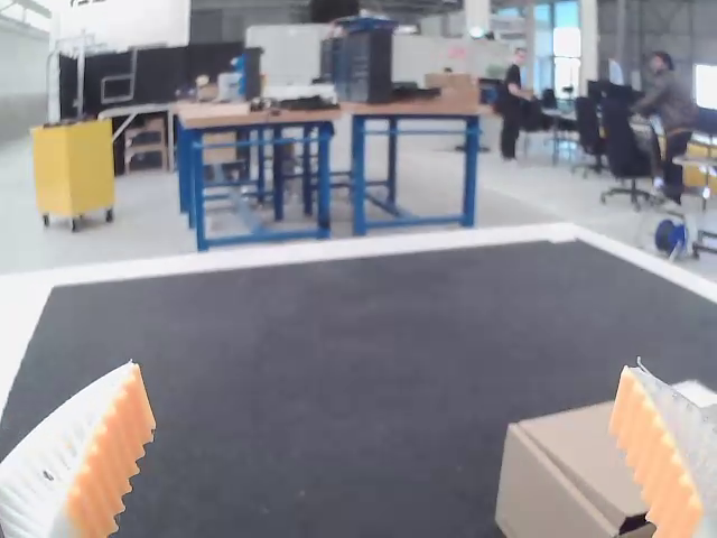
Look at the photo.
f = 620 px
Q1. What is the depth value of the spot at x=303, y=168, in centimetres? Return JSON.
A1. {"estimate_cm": 459.7}

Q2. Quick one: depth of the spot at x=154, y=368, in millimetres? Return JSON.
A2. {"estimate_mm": 640}

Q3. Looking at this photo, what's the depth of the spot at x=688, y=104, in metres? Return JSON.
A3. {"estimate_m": 4.438}

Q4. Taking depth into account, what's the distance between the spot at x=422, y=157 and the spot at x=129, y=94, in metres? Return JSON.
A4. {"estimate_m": 3.670}

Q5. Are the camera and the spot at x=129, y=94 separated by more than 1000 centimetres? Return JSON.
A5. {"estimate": false}

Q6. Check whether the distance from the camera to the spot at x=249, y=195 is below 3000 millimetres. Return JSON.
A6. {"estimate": false}

